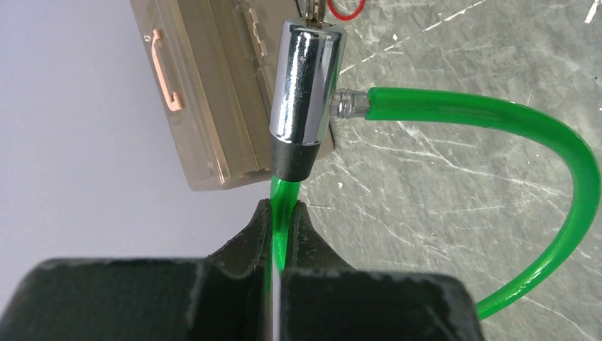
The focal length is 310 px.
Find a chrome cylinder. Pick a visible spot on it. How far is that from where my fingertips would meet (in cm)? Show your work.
Where the fingertips would meet: at (287, 208), depth ≈ 14.9 cm
Chrome cylinder: at (312, 42), depth ≈ 9.2 cm
Forward = object depth - fingertip depth = 9.2 - 14.9 = -5.7 cm
Right of the fingertips ≈ 1.0 cm
Down from the fingertips ≈ -5.6 cm
Total distance = √(forward² + right² + down²) = √((-5.7)² + 1.0² + (-5.6)²) = 8.1 cm
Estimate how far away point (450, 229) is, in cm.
39.7
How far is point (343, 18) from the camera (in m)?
0.432
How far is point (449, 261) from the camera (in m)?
0.411
